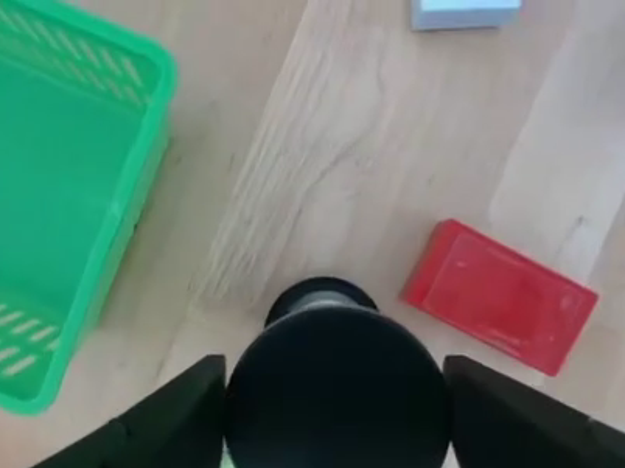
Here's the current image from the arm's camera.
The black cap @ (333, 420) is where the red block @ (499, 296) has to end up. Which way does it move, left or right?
left

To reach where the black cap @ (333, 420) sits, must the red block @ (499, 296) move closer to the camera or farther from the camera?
closer

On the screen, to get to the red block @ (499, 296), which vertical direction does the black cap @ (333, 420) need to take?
up

